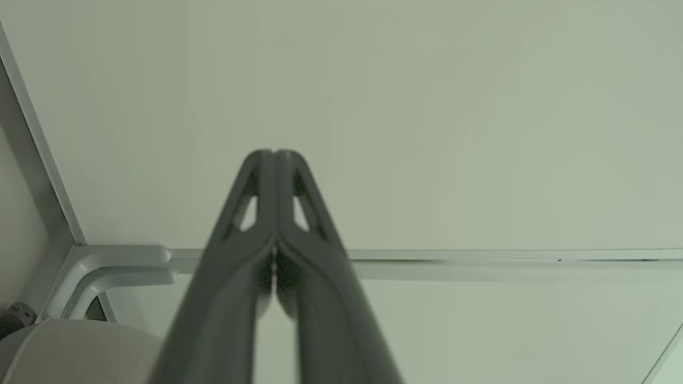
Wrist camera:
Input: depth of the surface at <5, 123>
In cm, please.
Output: around 74.2 cm
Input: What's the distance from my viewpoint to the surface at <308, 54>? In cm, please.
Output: around 66.0 cm
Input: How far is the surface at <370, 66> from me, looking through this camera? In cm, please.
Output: around 67.7 cm
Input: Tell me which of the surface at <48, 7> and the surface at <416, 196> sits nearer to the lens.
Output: the surface at <48, 7>
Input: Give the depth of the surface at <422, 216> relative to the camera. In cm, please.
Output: around 86.7 cm
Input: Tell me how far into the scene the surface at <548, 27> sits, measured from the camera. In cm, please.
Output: around 64.6 cm
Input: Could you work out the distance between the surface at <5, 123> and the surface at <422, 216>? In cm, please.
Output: around 70.0 cm
